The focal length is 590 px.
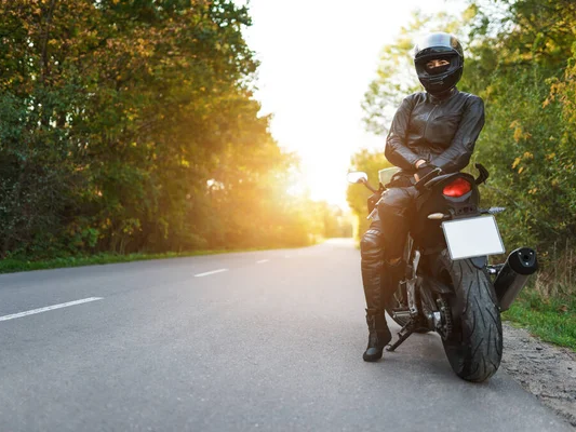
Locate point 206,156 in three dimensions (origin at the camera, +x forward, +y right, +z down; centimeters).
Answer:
(2035, -280, -207)

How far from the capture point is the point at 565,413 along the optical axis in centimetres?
305

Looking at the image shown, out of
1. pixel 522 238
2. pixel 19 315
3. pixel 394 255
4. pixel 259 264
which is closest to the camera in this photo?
pixel 394 255

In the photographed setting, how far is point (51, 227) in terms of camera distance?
1407 cm

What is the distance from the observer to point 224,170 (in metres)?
29.1

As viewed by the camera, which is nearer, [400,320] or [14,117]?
[400,320]

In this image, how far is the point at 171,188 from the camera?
21.2 metres

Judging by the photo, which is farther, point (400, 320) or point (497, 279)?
point (400, 320)

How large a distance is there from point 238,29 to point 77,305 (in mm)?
11920

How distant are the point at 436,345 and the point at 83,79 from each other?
11.2 metres

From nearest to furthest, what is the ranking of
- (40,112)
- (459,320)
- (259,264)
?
(459,320) → (40,112) → (259,264)

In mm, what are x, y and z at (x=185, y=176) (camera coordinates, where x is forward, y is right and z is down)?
(21187, -3689, -1417)

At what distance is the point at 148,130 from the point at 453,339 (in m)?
16.1

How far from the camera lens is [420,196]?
388 centimetres

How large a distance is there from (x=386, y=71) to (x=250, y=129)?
11972 mm

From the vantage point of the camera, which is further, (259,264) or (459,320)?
(259,264)

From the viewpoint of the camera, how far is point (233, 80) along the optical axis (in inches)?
726

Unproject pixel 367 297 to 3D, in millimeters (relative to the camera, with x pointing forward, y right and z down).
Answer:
(4268, 578, 590)

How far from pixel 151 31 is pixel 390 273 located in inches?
448

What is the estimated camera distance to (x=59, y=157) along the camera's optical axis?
13.0 metres

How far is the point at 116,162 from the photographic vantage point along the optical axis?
16400mm

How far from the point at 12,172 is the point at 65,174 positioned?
1.10 meters

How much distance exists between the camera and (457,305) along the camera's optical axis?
11.5ft
